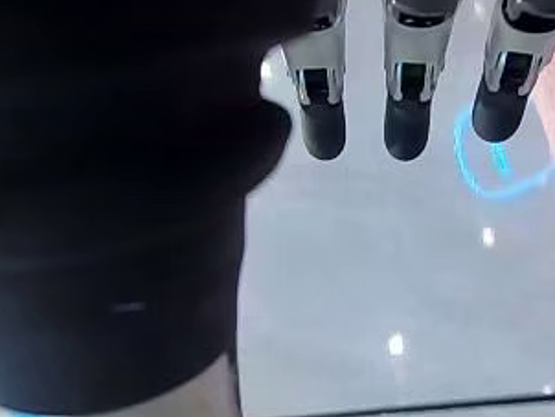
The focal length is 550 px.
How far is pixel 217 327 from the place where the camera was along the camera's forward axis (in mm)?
67

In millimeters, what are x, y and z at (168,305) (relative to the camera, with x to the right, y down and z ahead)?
(-11, 10, 59)

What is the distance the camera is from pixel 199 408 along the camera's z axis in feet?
0.22

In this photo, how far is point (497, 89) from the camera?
6.14 inches

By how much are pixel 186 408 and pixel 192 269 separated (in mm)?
19

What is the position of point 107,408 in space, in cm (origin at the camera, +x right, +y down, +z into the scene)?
(-1.9, 2.2, 6.2)

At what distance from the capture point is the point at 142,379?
6.1cm

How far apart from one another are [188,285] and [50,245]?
0.01 meters

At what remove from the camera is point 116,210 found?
52mm

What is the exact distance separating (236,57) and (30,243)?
2.4 centimetres

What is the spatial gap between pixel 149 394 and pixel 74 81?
3.4 centimetres

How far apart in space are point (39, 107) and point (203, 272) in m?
0.02

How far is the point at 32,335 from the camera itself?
57 mm

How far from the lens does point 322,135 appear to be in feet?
0.61

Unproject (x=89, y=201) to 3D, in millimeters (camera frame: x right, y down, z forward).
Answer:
(-16, 0, 52)

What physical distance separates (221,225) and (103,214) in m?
0.01

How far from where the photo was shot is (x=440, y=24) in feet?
0.45

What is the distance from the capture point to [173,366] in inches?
2.46
